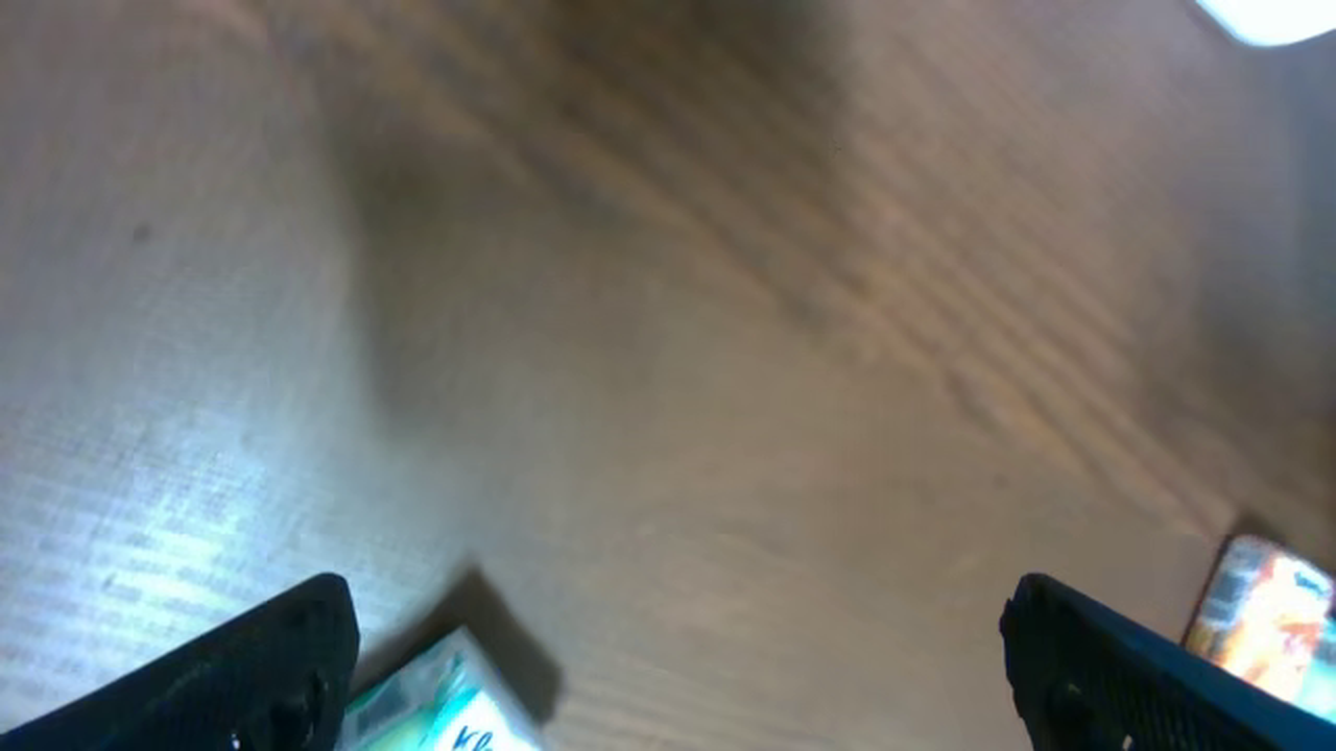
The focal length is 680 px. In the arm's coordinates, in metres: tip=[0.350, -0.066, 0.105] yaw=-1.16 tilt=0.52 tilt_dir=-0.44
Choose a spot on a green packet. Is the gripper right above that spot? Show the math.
Green packet: pixel (443, 706)
Where the gripper would land: (511, 442)
Gap right in the image ≈ -0.024 m
Gap up in the image ≈ -0.063 m
Image right, in the arm's axes = (cos(yaw), sin(yaw)) = (cos(-1.16), sin(-1.16)) = (0.399, -0.917)
Image up, in the arm's axes = (-sin(yaw), cos(yaw)) = (0.917, 0.399)
Move = gap right * image right + gap up * image up = -0.024 * (0.399, -0.917) + (-0.063) * (0.917, 0.399) = (-0.067, -0.003) m
New position = tip + move = (0.350, -0.066) + (-0.067, -0.003) = (0.283, -0.069) m
Distance to move = sqrt((-0.067)^2 + (-0.003)^2) = 0.067 m
Lined up (within 0.02 m)? 0.067 >= 0.02, so no
